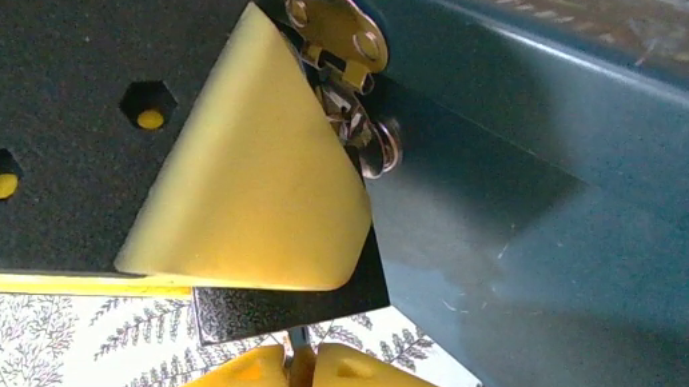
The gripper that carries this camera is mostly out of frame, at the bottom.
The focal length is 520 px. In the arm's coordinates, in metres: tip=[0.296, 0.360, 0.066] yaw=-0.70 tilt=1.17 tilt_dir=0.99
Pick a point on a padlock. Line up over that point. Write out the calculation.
Padlock: pixel (266, 312)
Going straight down, the gripper lands at: (301, 375)
Gap right in the picture ≈ 0.001 m
Gap up in the picture ≈ 0.002 m
Picture right, in the arm's axes = (cos(yaw), sin(yaw)) = (cos(-0.70), sin(-0.70)) = (0.765, -0.644)
Picture up, in the arm's axes = (-sin(yaw), cos(yaw)) = (0.644, 0.765)
Move = gap right × picture right + gap up × picture up = 0.001 × (0.765, -0.644) + 0.002 × (0.644, 0.765) = (0.002, 0.001) m
Target = tip + move = (0.296, 0.360) + (0.002, 0.001) = (0.298, 0.361) m
Distance to move = √(0.002² + 0.001²) = 0.002 m
Lined up already (within 0.02 m)? 0.002 < 0.02, so yes
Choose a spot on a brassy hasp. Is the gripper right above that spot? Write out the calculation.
Brassy hasp: pixel (334, 26)
Going straight down, the gripper lands at: (301, 375)
Gap right in the picture ≈ 0.019 m
Gap up in the picture ≈ 0.035 m
Picture right, in the arm's axes = (cos(yaw), sin(yaw)) = (cos(-0.70), sin(-0.70)) = (0.765, -0.644)
Picture up, in the arm's axes = (-sin(yaw), cos(yaw)) = (0.644, 0.765)
Move = gap right × picture right + gap up × picture up = 0.019 × (0.765, -0.644) + 0.035 × (0.644, 0.765) = (0.037, 0.015) m
Target = tip + move = (0.296, 0.360) + (0.037, 0.015) = (0.333, 0.375) m
Distance to move = √(0.037² + 0.015²) = 0.040 m
Lined up (within 0.02 m)? 0.040 ≥ 0.02, so no
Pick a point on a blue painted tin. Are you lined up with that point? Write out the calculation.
Blue painted tin: pixel (532, 204)
Going straight down, the gripper lands at: (301, 375)
Gap right in the picture ≈ 0.042 m
Gap up in the picture ≈ 0.013 m
Picture right, in the arm's axes = (cos(yaw), sin(yaw)) = (cos(-0.70), sin(-0.70)) = (0.765, -0.644)
Picture up, in the arm's axes = (-sin(yaw), cos(yaw)) = (0.644, 0.765)
Move = gap right × picture right + gap up × picture up = 0.042 × (0.765, -0.644) + 0.013 × (0.644, 0.765) = (0.041, -0.017) m
Target = tip + move = (0.296, 0.360) + (0.041, -0.017) = (0.337, 0.343) m
Distance to move = √(0.041² + (-0.017)²) = 0.044 m
Lined up (within 0.02 m)? 0.044 ≥ 0.02, so no
